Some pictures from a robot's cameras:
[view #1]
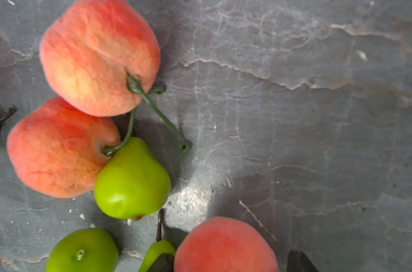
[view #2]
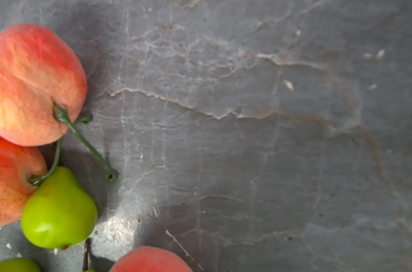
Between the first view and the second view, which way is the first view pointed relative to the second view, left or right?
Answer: Left.
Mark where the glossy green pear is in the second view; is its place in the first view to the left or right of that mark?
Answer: Right.
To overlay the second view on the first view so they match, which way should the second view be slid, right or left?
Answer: Right.
